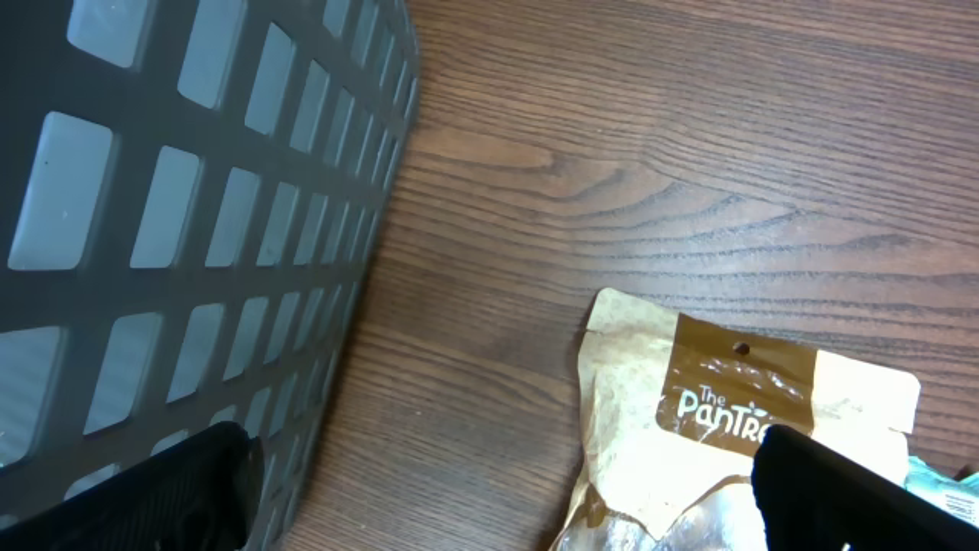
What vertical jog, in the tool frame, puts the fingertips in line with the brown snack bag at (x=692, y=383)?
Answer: down by 8.1 centimetres
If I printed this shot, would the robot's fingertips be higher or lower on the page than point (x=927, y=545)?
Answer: higher
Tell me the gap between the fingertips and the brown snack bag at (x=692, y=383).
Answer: 17.7 centimetres
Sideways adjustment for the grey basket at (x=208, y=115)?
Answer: left by 6.4 centimetres
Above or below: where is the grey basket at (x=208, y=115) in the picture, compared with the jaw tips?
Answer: above
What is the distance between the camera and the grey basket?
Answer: 11.4 centimetres
